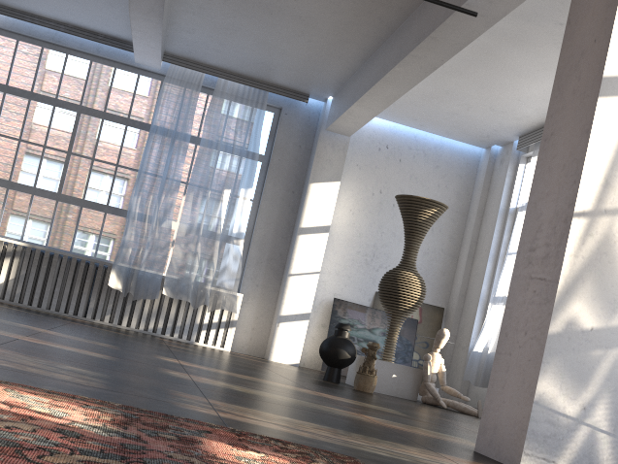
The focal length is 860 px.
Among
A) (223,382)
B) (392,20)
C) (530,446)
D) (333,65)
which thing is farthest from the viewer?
(333,65)

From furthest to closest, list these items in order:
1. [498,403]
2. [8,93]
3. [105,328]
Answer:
[8,93], [105,328], [498,403]

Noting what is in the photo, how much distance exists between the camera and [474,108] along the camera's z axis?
1176 centimetres

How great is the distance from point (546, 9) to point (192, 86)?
19.5 ft

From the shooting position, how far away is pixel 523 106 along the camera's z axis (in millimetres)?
11206

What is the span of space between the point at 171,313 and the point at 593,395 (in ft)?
28.7

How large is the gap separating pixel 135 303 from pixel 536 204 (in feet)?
27.7

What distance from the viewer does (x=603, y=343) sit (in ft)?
13.9

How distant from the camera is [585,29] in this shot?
185 inches

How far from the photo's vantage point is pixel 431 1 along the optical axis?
7.24 m

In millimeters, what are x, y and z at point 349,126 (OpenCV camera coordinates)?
(575, -1471, 12243)

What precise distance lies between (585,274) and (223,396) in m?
1.99

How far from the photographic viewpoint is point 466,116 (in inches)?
480

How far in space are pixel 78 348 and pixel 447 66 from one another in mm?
6285

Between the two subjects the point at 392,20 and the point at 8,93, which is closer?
the point at 392,20

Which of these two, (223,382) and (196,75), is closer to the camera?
(223,382)

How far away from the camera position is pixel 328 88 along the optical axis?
12.5 meters

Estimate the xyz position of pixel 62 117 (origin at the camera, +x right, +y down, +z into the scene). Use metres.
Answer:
(-3.51, -1.61, 12.52)

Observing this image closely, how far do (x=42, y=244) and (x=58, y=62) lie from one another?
2.59 m

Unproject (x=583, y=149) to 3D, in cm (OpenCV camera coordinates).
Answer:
(139, -41, 435)

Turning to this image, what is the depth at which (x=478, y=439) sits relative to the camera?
4.65 meters

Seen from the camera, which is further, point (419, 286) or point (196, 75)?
point (196, 75)

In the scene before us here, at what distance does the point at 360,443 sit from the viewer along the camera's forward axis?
12.3ft
